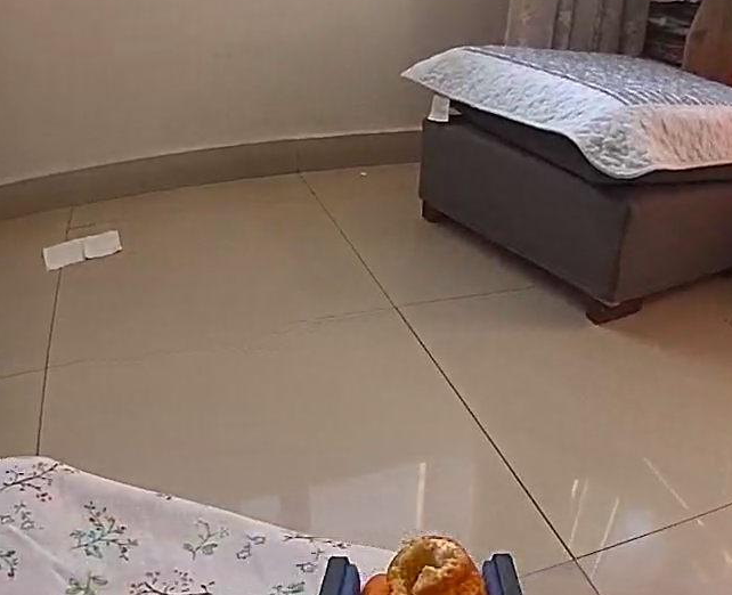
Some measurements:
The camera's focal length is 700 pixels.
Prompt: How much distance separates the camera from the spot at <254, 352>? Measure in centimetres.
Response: About 107.0 centimetres

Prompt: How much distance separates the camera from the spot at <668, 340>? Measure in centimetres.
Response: About 111.2 centimetres

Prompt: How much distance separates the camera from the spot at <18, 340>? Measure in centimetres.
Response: About 111.2 centimetres

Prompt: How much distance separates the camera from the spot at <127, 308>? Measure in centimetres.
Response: About 119.8 centimetres

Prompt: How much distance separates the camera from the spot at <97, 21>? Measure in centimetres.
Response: About 150.2 centimetres

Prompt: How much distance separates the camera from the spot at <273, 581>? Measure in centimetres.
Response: About 38.2 centimetres

